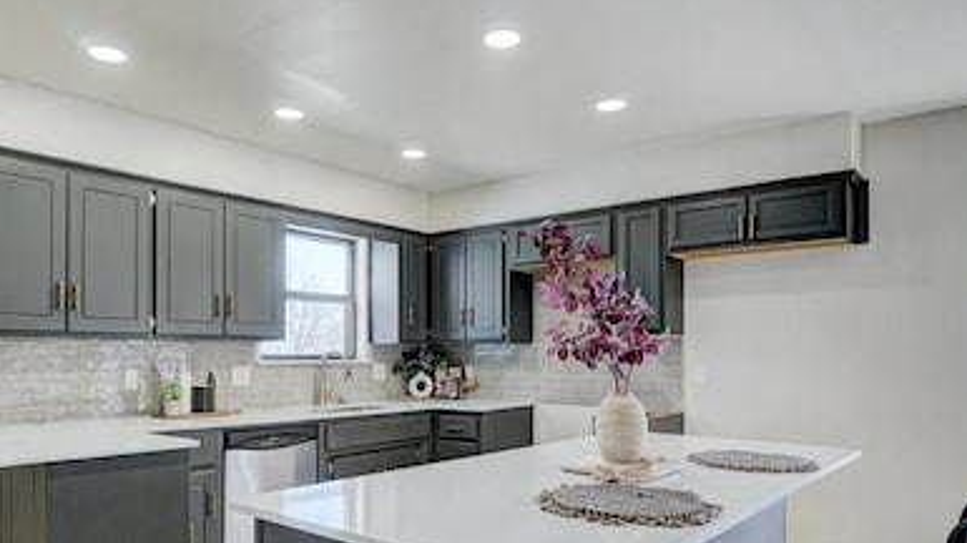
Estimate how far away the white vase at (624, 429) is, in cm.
219.2
